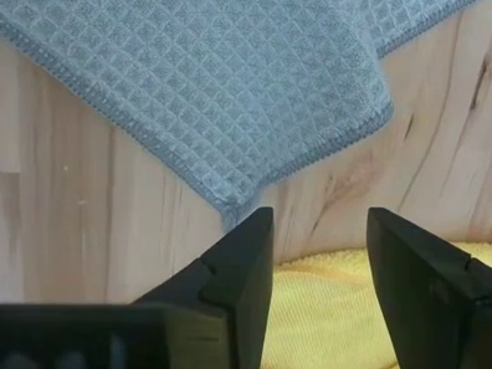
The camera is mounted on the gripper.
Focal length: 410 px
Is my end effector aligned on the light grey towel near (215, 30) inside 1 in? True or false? false
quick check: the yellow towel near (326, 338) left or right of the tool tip right
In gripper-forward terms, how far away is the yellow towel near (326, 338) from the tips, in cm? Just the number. 9.4
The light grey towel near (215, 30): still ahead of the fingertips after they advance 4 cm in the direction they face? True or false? true
